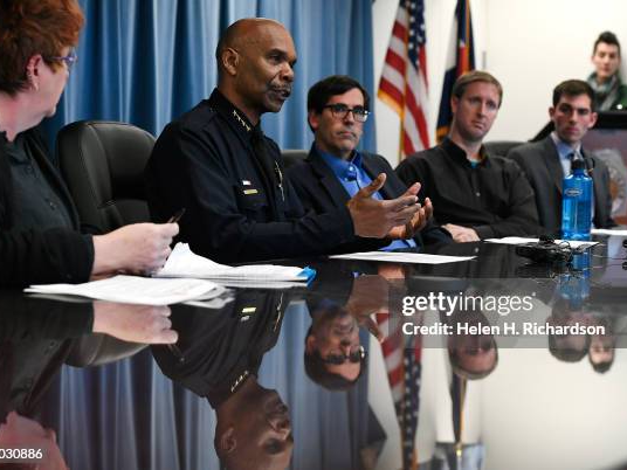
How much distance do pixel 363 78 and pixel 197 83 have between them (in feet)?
5.93

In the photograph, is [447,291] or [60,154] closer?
[447,291]

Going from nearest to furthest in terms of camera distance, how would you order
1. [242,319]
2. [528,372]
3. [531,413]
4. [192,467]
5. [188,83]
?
[192,467] < [531,413] < [528,372] < [242,319] < [188,83]

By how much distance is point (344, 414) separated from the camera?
2.41ft

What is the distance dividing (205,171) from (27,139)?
551mm

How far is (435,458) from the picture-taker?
24.3 inches

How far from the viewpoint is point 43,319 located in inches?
44.1

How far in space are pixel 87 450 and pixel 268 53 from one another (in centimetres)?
208

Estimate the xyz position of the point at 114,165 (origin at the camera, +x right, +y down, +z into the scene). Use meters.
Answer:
(-0.51, -0.18, 2.41)

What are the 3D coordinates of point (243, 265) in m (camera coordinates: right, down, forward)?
(-0.13, 0.06, 1.71)

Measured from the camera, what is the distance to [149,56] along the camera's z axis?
3711mm

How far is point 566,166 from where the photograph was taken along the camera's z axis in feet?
13.9

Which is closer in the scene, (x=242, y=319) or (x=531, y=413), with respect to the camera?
(x=531, y=413)

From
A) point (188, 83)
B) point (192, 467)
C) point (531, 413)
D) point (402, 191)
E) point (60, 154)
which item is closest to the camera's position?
point (192, 467)

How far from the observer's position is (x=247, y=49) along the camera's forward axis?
2619mm

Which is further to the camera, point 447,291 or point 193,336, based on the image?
point 447,291

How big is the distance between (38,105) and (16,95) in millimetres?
40

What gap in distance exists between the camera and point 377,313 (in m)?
1.23

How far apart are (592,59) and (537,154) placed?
13.7 ft

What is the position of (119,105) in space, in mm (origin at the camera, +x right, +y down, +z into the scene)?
(-725, -484, 3520)

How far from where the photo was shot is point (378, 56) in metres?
6.44

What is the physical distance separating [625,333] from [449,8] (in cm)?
660

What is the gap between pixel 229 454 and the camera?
63 centimetres
